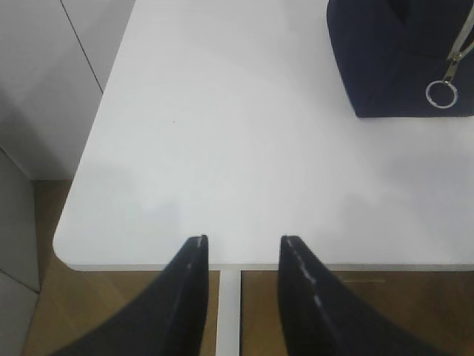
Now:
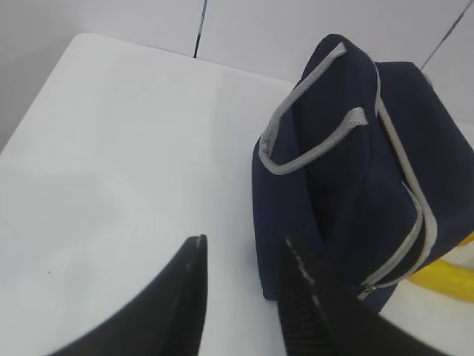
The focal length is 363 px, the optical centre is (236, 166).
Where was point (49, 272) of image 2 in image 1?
[175, 121]
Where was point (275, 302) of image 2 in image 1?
[369, 119]
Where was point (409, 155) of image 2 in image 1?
out of view
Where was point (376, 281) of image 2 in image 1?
[461, 46]
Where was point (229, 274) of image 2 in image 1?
[322, 105]
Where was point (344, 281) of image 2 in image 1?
[429, 59]
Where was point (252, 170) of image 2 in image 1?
[328, 27]
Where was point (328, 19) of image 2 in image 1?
out of view
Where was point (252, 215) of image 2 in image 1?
[335, 62]
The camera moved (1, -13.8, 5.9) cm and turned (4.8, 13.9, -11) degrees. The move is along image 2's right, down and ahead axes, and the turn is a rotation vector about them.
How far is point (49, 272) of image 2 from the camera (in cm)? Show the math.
Same point in image 1: (175, 121)
Lens distortion: small
Corrected for the turn = (175, 121) rotated by (-4.8, -13.9, 11) degrees = (88, 129)
Shift in y = 129 - 272 = -143 px
Pixels from centre = 129 - 166 = -37 px
Depth = (focal length * move down - pixels from centre * move ahead) / shift = (363 * (-13.8) - (-37) * 5.9) / (-143) = (-5009.4 - (-218.3)) / (-143) = -4791.1 / (-143) = 33.5 cm
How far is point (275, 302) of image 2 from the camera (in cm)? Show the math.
Same point in image 1: (369, 119)
Lens distortion: small
Corrected for the turn = (369, 119) rotated by (-4.8, -13.9, 11) degrees = (279, 168)
Shift in y = 168 - 302 = -134 px
Pixels from centre = 168 - 166 = 2 px
Depth = (focal length * move down - pixels from centre * move ahead) / shift = (363 * (-13.8) - 2 * 5.9) / (-134) = (-5009.4 - 11.8) / (-134) = -5021.2 / (-134) = 37.5 cm
